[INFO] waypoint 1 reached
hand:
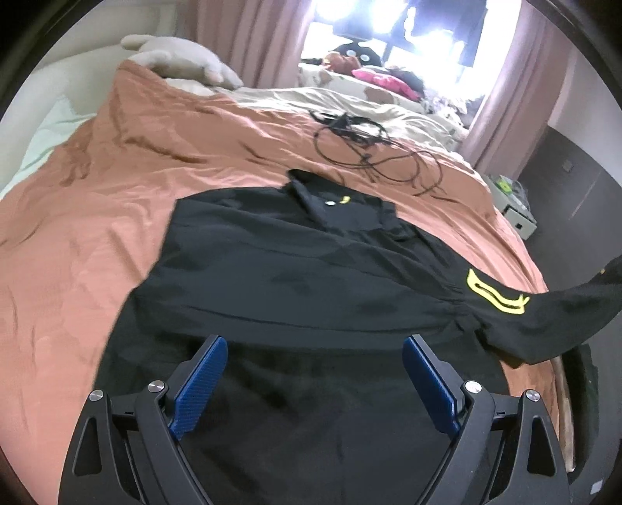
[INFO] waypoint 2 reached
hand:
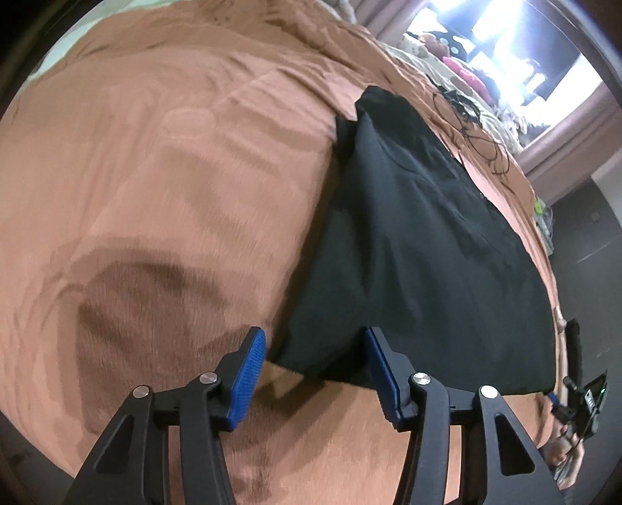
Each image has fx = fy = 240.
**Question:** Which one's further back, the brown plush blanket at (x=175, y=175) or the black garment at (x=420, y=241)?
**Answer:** The black garment, by depth.

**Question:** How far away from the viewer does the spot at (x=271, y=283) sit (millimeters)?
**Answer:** Around 141 millimeters.

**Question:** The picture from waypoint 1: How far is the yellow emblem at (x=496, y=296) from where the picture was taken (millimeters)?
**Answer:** Its depth is about 417 millimeters.

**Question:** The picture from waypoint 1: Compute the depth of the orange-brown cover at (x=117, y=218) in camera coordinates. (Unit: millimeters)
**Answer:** Depth: 333 millimeters.

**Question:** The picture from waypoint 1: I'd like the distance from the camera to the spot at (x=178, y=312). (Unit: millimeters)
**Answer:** Looks like 247 millimeters.

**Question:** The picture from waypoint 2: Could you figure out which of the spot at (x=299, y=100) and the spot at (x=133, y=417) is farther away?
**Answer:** The more distant is the spot at (x=299, y=100).

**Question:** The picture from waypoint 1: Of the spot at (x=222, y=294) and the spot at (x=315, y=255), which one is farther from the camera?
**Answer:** The spot at (x=315, y=255) is further.

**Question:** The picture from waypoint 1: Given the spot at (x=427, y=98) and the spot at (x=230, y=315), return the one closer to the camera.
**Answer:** The spot at (x=230, y=315), it seems.

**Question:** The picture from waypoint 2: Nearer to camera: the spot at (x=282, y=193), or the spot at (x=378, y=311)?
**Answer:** The spot at (x=378, y=311) is closer to the camera.

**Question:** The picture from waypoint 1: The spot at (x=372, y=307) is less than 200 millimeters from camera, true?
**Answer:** No

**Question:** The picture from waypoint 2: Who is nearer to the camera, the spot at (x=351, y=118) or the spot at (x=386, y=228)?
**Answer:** Pretty sure it's the spot at (x=386, y=228).

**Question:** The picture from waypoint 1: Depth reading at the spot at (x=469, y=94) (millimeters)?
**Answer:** Roughly 1221 millimeters.

